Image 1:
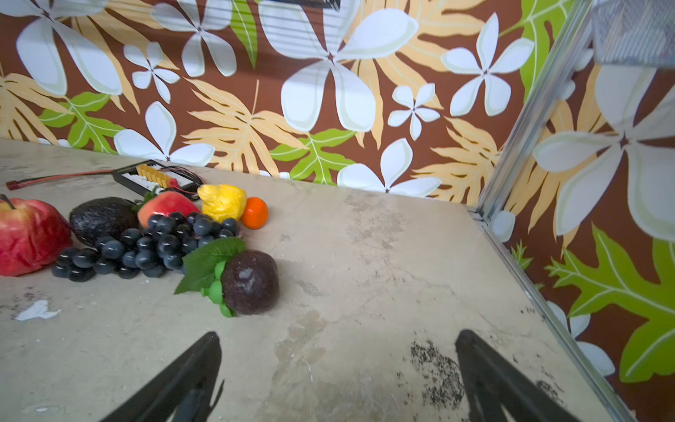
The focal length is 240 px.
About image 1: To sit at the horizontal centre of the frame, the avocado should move right.
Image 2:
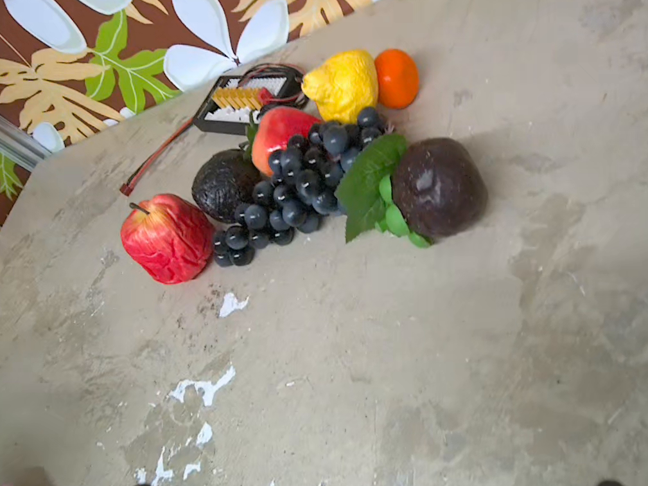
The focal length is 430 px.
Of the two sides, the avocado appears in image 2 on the left.
